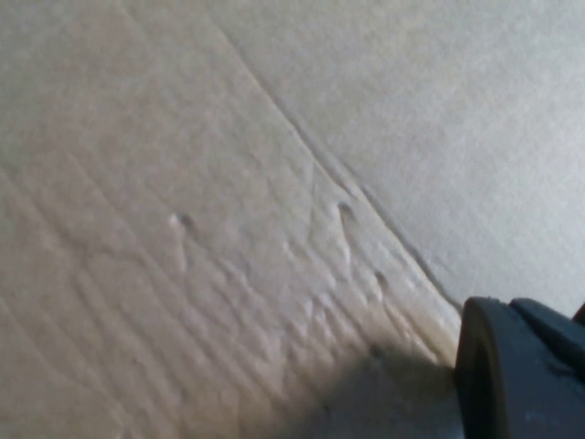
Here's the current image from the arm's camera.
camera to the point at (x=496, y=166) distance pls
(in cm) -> about 14.9 centimetres
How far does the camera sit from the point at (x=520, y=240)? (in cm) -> about 14.3 centimetres
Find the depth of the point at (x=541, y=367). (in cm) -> about 8.9 centimetres
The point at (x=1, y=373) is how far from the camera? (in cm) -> about 9.9 centimetres
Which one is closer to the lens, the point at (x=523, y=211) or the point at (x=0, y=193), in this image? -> the point at (x=0, y=193)
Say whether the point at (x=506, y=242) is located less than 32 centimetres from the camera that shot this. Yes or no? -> yes
